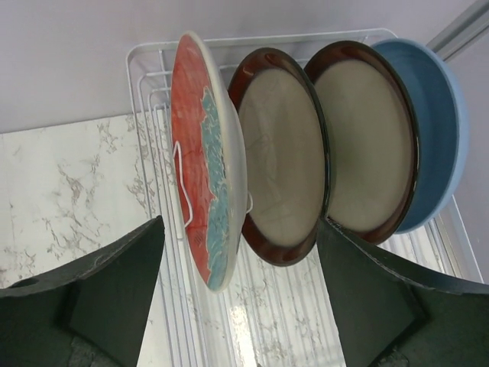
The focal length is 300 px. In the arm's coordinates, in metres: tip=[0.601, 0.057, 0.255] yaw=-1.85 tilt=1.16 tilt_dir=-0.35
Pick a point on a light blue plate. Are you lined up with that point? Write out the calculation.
Light blue plate: pixel (435, 129)
Spot straight below the gripper: (211, 254)
Error right in the picture ≈ 0.167 m
Error up in the picture ≈ 0.088 m
Picture right, in the arm's axes = (cos(yaw), sin(yaw)) = (cos(-1.85), sin(-1.85)) = (-0.276, -0.961)
Picture up, in the arm's axes = (-sin(yaw), cos(yaw)) = (0.961, -0.276)
Move = error right · picture right + error up · picture up = 0.167 · (-0.276, -0.961) + 0.088 · (0.961, -0.276) = (0.038, -0.185) m
Goal = tip + move = (0.601, 0.057) + (0.038, -0.185) = (0.639, -0.128) m
Length of the move = √(0.038² + (-0.185)²) = 0.189 m
Lined up (within 0.02 m)? 0.189 ≥ 0.02, so no
